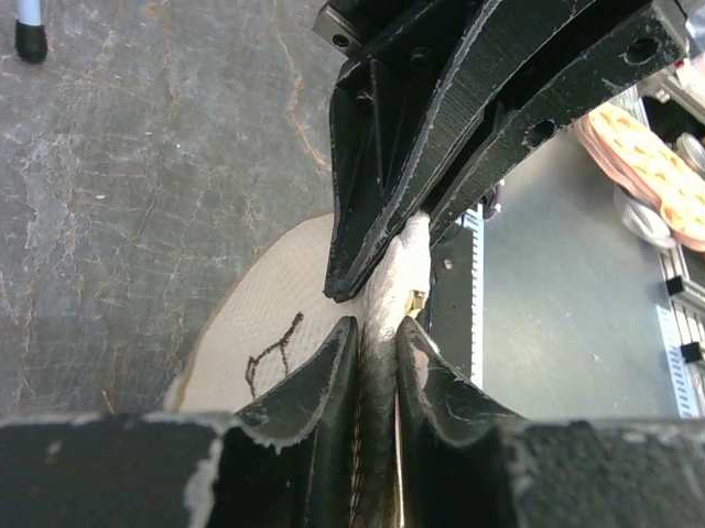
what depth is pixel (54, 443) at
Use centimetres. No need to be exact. about 3 cm
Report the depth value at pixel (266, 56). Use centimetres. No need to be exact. about 50 cm
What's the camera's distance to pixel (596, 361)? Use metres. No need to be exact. about 0.55 m
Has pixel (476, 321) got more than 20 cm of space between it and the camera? yep
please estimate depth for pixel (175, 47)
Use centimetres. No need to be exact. about 45 cm
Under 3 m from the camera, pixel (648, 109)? yep
